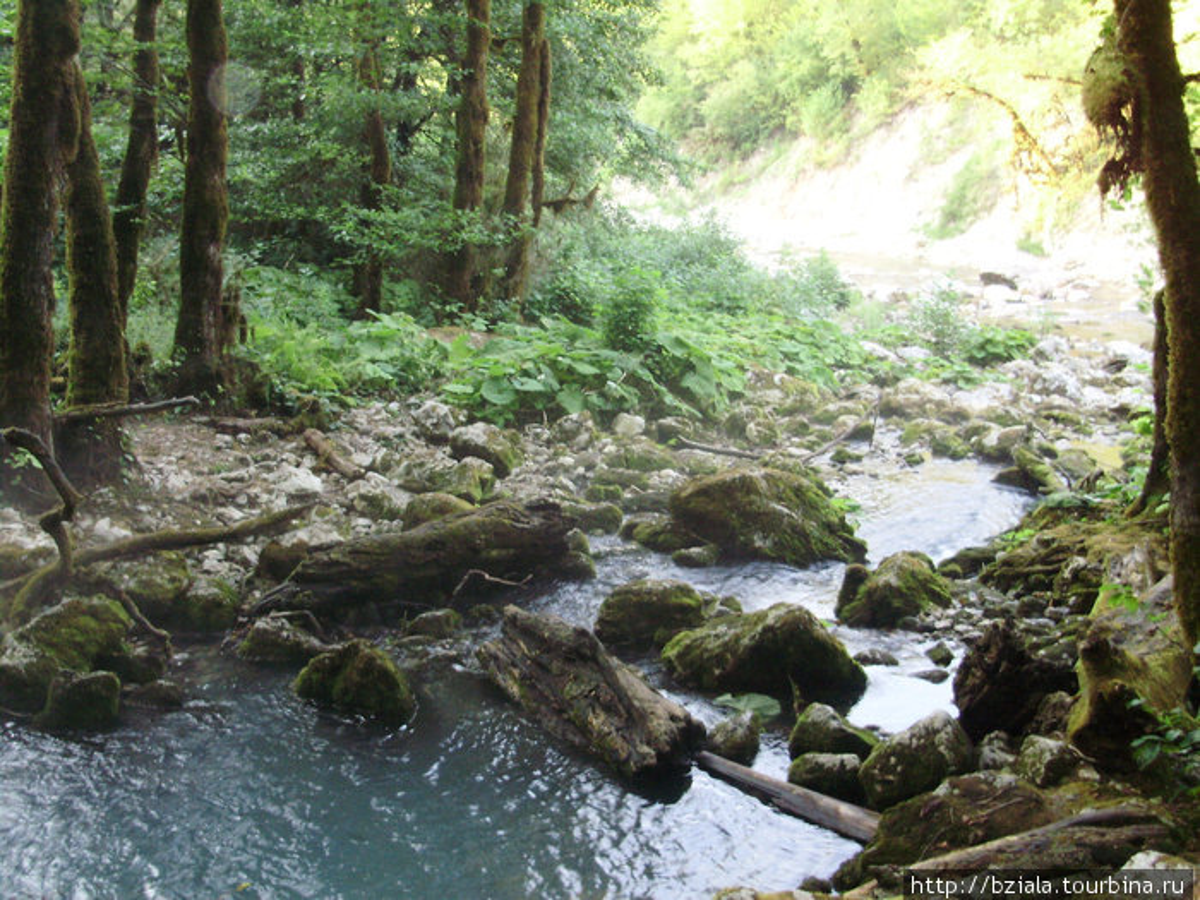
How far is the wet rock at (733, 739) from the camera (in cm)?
434.8
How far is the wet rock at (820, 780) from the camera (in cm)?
399.4
